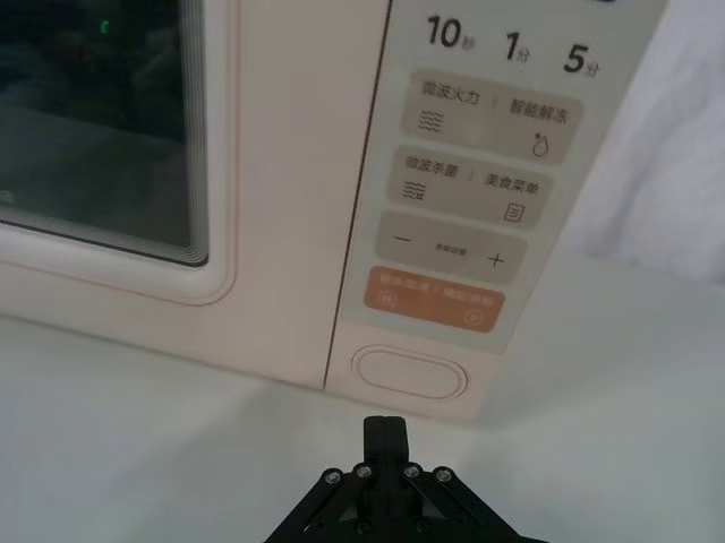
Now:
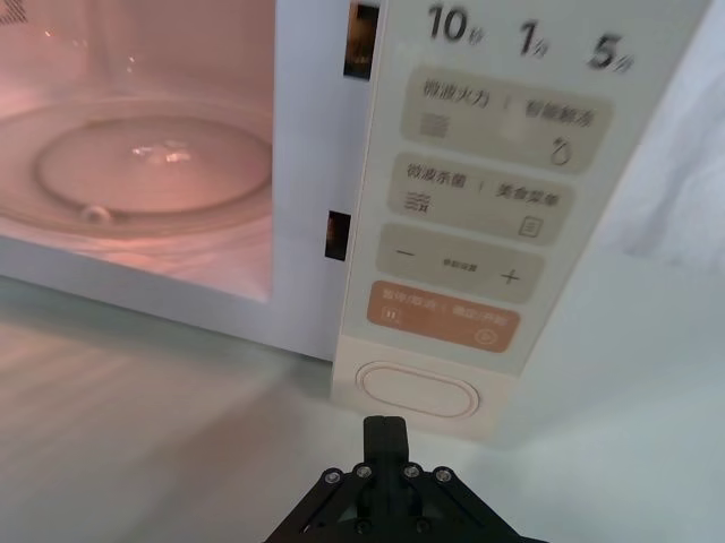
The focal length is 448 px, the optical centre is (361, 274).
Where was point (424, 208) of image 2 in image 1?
[420, 197]
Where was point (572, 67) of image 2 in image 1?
[549, 71]
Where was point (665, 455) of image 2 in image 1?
[631, 432]
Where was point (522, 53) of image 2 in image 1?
[508, 59]
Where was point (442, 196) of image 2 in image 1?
[436, 185]
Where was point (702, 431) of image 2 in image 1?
[663, 411]
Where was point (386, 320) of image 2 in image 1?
[382, 304]
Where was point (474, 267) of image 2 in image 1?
[463, 251]
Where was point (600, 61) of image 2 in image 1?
[572, 67]
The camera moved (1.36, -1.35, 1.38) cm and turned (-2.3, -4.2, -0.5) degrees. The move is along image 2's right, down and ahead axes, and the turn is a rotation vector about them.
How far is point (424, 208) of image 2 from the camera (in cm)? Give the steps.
In image 1: (420, 197)
Lens distortion: small
Without the rotation = (420, 197) rotated by (2.3, 4.2, 0.5) degrees = (455, 178)
Parallax in x = 455 - 424 = 31 px
Pixels from centre = 455 - 361 = 94 px
Depth = (focal length * move right - pixels from centre * move ahead) / parallax = (448 * 1.36 - 94 * 1.38) / 31 = (609.28 - 129.72) / 31 = 479.56 / 31 = 15.5 cm
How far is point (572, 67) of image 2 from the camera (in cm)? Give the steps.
In image 1: (549, 71)
Lens distortion: small
Without the rotation = (549, 71) rotated by (2.3, 4.2, 0.5) degrees = (595, 43)
Parallax in y = 43 - 67 = -24 px
Pixels from centre = 43 - 274 = -231 px
Depth = (focal length * move down - pixels from centre * move ahead) / parallax = (448 * (-1.35) - (-231) * 1.38) / (-24) = (-604.8 - (-318.78)) / (-24) = -286.02 / (-24) = 11.9 cm
